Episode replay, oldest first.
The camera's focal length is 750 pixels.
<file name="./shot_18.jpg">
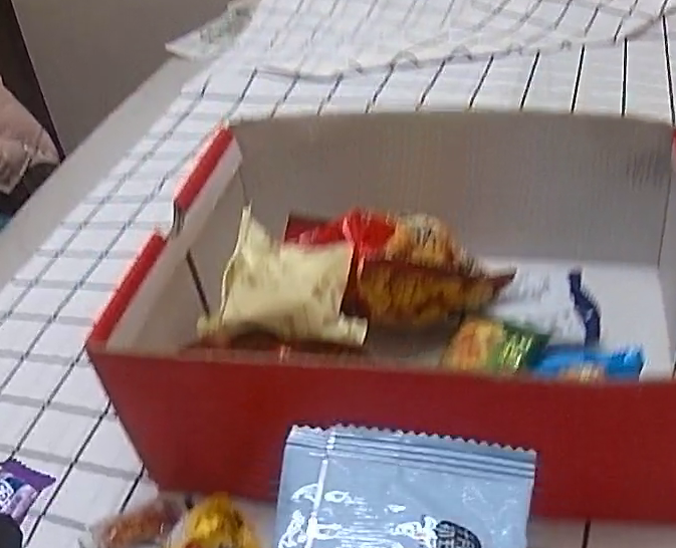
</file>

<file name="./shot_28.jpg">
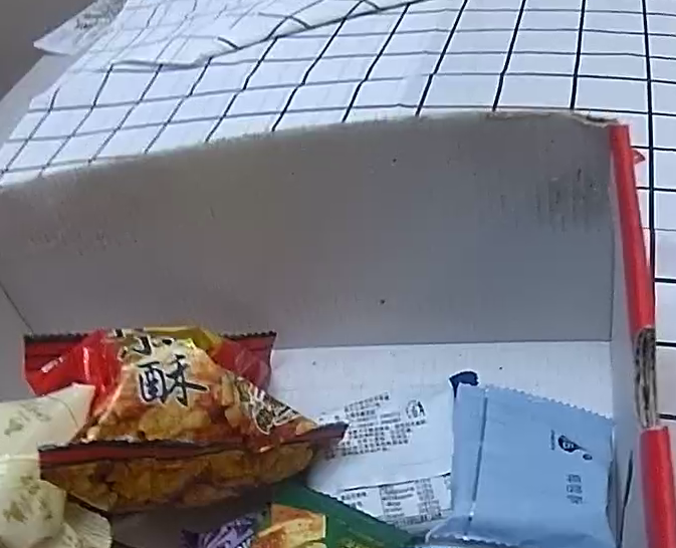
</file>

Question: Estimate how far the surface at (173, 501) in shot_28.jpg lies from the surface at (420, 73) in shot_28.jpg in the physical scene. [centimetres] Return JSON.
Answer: {"value_cm": 35.7}

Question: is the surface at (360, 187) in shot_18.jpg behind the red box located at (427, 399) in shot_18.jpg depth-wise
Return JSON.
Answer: {"value": true}

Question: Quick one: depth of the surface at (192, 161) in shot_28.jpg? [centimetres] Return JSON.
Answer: {"value_cm": 27.9}

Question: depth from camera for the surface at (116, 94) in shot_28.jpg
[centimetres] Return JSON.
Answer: {"value_cm": 60.2}

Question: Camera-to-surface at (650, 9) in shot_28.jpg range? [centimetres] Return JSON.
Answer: {"value_cm": 52.5}

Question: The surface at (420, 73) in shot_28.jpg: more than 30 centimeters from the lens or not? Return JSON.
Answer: {"value": true}

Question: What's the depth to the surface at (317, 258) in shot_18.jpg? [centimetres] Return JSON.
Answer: {"value_cm": 39.2}

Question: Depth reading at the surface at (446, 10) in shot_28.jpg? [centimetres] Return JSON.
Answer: {"value_cm": 58.0}

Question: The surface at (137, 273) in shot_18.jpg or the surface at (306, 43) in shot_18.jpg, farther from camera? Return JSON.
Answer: {"value": "surface at (306, 43) in shot_18.jpg"}

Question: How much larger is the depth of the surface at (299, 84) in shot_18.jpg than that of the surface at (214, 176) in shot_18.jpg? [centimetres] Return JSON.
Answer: {"value_cm": 33.8}

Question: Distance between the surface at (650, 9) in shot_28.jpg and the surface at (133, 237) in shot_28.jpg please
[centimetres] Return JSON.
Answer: {"value_cm": 43.4}

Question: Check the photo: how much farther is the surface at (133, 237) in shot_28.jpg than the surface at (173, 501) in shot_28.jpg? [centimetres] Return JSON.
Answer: {"value_cm": 5.8}

